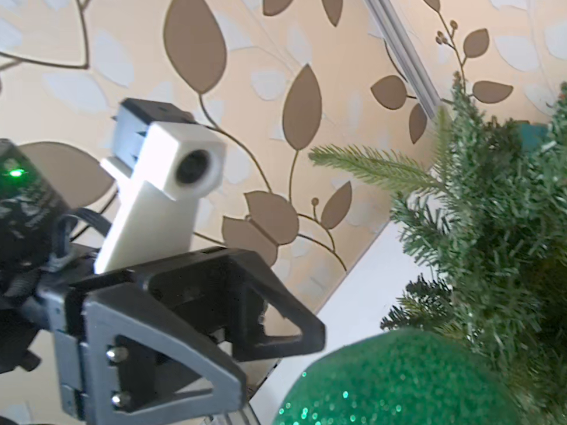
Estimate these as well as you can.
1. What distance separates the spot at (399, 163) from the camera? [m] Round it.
0.29m
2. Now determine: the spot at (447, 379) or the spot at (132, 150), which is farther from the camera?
the spot at (132, 150)
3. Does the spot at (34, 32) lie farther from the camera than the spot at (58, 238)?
yep
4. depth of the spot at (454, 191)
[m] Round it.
0.21m
